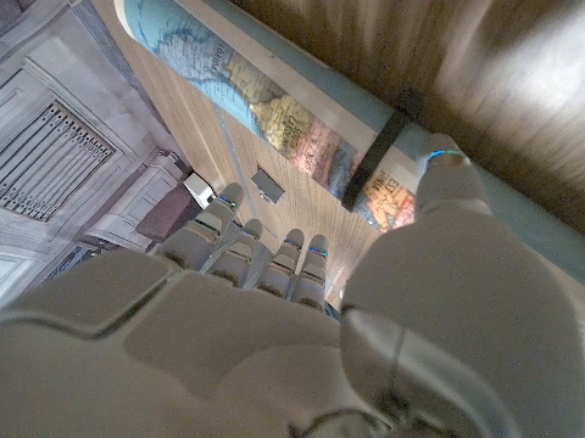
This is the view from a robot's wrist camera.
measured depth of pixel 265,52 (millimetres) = 168
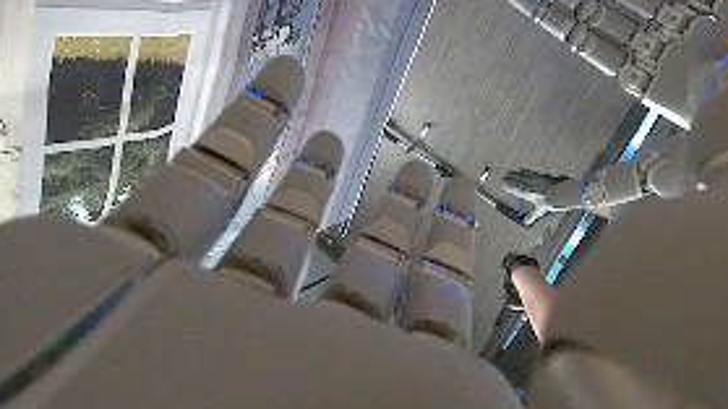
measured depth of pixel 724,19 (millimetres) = 344
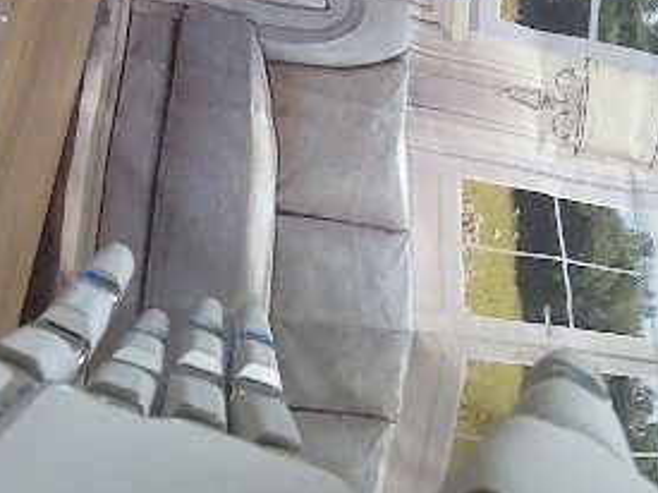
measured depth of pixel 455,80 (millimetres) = 688
